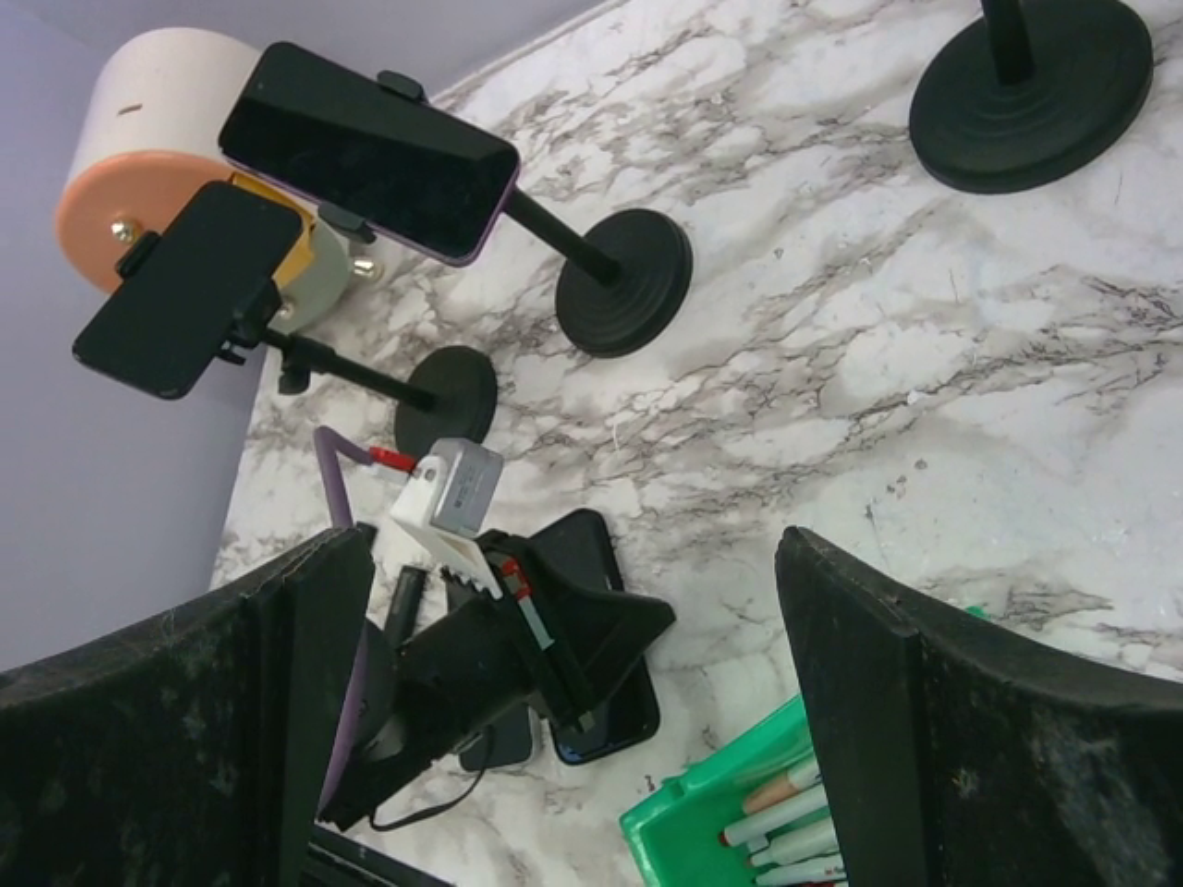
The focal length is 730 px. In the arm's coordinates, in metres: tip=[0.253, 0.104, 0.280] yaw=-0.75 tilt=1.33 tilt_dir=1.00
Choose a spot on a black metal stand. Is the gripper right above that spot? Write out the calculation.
Black metal stand: pixel (625, 272)
Spot straight below the gripper: (921, 659)
Error right in the image ≈ -0.143 m
Error up in the image ≈ 0.274 m
Image right, in the arm's axes = (cos(yaw), sin(yaw)) = (cos(-0.75), sin(-0.75)) = (0.732, -0.682)
Image up, in the arm's axes = (-sin(yaw), cos(yaw)) = (0.682, 0.732)
Move = error right * image right + error up * image up = -0.143 * (0.732, -0.682) + 0.274 * (0.682, 0.732) = (0.082, 0.298) m
Goal = tip + move = (0.253, 0.104) + (0.082, 0.298) = (0.335, 0.402) m
Length of the move = sqrt(0.082^2 + 0.298^2) = 0.309 m
Lined up (within 0.02 m)? 0.309 >= 0.02, so no
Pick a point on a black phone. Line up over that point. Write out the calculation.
Black phone: pixel (154, 337)
Spot straight below the gripper: (921, 659)
Error right in the image ≈ -0.325 m
Error up in the image ≈ 0.185 m
Image right, in the arm's axes = (cos(yaw), sin(yaw)) = (cos(-0.75), sin(-0.75)) = (0.732, -0.682)
Image up, in the arm's axes = (-sin(yaw), cos(yaw)) = (0.682, 0.732)
Move = error right * image right + error up * image up = -0.325 * (0.732, -0.682) + 0.185 * (0.682, 0.732) = (-0.112, 0.357) m
Goal = tip + move = (0.253, 0.104) + (-0.112, 0.357) = (0.141, 0.461) m
Length of the move = sqrt((-0.112)^2 + 0.357^2) = 0.374 m
Already lined up (within 0.02 m)? 0.374 >= 0.02, so no
